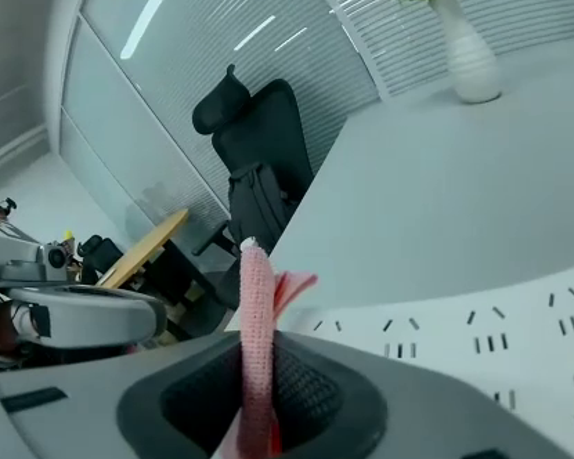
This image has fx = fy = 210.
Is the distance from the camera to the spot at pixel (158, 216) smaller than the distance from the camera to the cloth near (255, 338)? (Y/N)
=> N
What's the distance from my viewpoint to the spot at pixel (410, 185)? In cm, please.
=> Roughly 23.9 centimetres.
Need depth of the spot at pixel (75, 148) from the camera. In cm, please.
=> 179.7 centimetres or so.
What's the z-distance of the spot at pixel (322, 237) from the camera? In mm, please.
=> Roughly 255 millimetres.
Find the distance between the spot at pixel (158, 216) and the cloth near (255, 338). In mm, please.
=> Close to 2311 millimetres.
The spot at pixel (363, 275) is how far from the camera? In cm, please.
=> Close to 17.7 centimetres.
